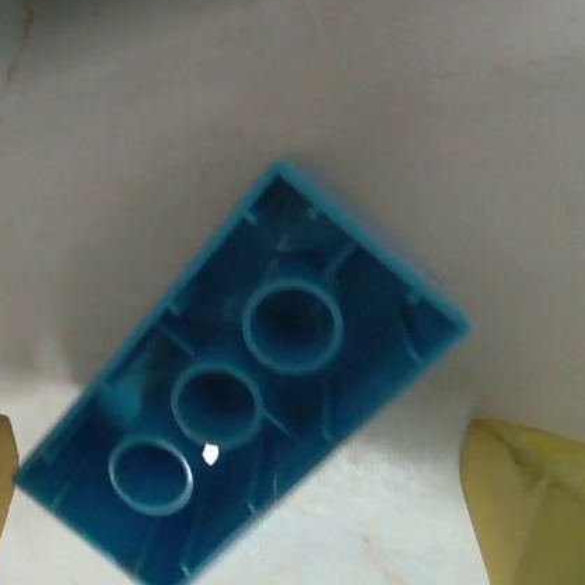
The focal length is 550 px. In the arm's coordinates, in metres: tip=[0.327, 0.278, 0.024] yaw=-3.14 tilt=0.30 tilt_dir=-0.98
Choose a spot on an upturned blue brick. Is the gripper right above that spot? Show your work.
Upturned blue brick: at (249, 374)
Going straight down, the gripper lands at: (240, 445)
Error right in the picture ~ 0.003 m
Error up in the picture ~ 0.020 m
Picture right, in the arm's axes = (cos(yaw), sin(yaw)) = (cos(-3.14), sin(-3.14)) = (-1.000, -0.002)
Picture up, in the arm's axes = (-sin(yaw), cos(yaw)) = (0.002, -1.000)
Move = error right * picture right + error up * picture up = 0.003 * (-1.000, -0.002) + 0.020 * (0.002, -1.000) = (-0.003, -0.020) m
New position = tip + move = (0.327, 0.278) + (-0.003, -0.020) = (0.324, 0.258) m
Length of the move = sqrt((-0.003)**2 + (-0.020)**2) = 0.02022 m
Lined up (within 0.02 m)? 0.02022 >= 0.02, so no
